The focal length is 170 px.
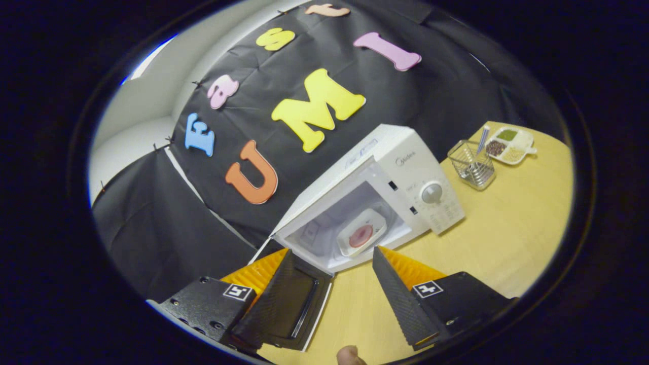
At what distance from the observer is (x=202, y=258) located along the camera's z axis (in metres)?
0.64

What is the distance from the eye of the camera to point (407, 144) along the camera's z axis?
21.7 cm

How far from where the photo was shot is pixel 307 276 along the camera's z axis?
0.36m

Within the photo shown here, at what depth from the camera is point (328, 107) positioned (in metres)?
0.56

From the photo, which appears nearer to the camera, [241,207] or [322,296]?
[322,296]

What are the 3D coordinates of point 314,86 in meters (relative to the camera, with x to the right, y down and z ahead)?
(-0.040, -0.446, 0.535)

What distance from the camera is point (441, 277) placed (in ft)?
0.25

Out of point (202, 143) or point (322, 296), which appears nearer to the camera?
point (322, 296)

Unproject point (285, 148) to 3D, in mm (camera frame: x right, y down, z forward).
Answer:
(-163, -180, 654)

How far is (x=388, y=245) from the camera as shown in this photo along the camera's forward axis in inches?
13.59

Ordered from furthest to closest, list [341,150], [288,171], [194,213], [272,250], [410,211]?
[194,213], [288,171], [341,150], [272,250], [410,211]

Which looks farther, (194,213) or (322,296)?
(194,213)

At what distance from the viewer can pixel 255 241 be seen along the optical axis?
35.83 inches

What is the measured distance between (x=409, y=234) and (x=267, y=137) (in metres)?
0.67

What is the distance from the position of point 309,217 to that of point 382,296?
25.3 cm

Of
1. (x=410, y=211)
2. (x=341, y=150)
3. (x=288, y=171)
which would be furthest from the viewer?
(x=288, y=171)

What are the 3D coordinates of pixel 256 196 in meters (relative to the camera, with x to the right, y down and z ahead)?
(-0.344, 0.063, 0.774)

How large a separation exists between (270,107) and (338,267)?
0.73 m

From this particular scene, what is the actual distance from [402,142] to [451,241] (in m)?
0.25

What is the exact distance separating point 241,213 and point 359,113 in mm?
828

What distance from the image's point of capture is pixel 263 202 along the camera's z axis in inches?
30.49

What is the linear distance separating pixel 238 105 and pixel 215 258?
0.95 meters

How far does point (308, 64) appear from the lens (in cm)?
49.8
